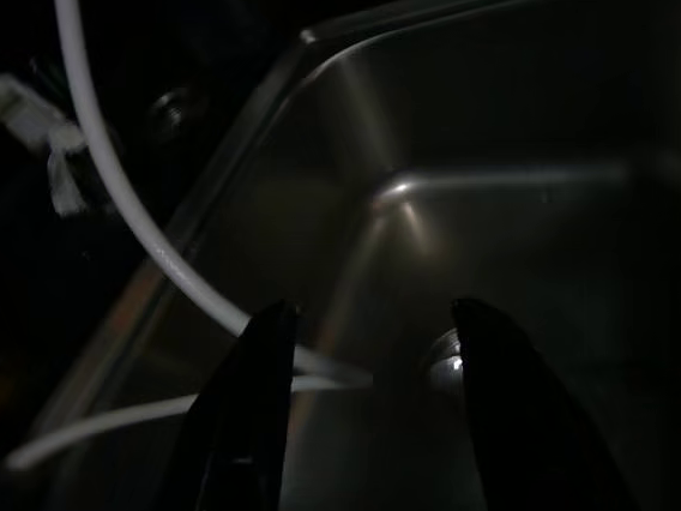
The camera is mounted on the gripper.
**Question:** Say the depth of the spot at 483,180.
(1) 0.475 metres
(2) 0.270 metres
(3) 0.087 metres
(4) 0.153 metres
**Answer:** 1

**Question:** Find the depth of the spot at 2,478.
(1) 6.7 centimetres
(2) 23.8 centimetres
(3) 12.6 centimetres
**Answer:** 2

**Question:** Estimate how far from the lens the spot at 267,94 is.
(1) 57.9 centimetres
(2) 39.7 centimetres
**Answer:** 2

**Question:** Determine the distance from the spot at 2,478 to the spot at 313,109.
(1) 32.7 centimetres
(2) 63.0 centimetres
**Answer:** 1

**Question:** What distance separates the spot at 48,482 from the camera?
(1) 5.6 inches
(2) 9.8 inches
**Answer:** 2

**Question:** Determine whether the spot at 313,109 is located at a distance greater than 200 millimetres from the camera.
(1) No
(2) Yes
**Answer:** 2

